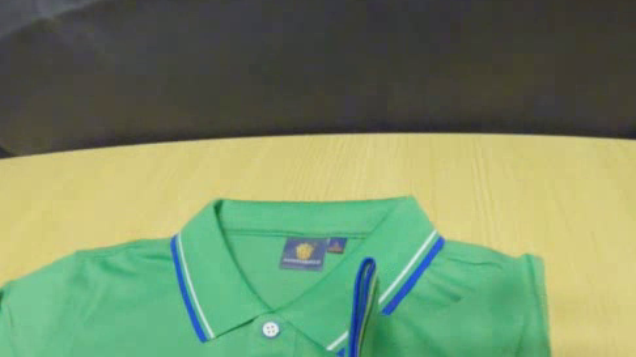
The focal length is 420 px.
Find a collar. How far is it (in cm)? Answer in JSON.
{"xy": [389, 228], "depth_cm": 27.0}
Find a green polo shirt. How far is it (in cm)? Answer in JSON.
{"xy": [144, 356], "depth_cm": 21.3}
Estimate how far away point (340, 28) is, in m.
0.30
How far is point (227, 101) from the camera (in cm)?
36.5
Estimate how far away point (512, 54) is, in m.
0.30
